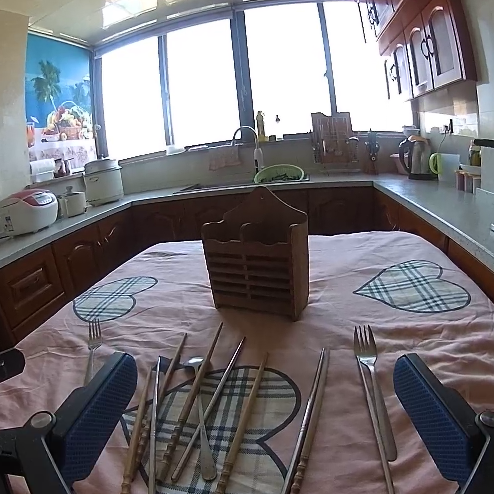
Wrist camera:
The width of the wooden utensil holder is 160 mm.
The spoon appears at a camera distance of 272 mm.
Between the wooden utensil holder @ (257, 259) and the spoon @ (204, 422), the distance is 238 mm.
